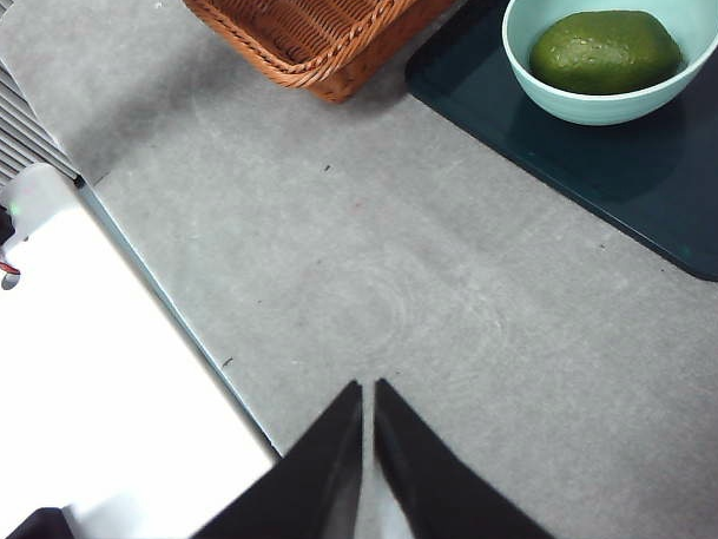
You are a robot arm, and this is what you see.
Query: Which of point (x=185, y=72) and the avocado at (x=605, y=50) is the camera farther from?
Result: point (x=185, y=72)
Query: What depth would a depth sensor at the camera report for point (x=645, y=464)? [m]
Result: 0.265
Query: Say which is more distant from the camera: point (x=44, y=10) or the bowl at (x=534, y=72).
Result: point (x=44, y=10)
Query: Taking point (x=562, y=103) as the closer one, how much farther is point (x=439, y=98)? [m]
Result: 0.085
Query: What is the depth value of point (x=258, y=283)? [m]
Result: 0.374
Query: Say the depth of point (x=705, y=389). [m]
Result: 0.269
Query: The bowl at (x=534, y=72) from point (x=645, y=464), distance? [m]
Result: 0.233
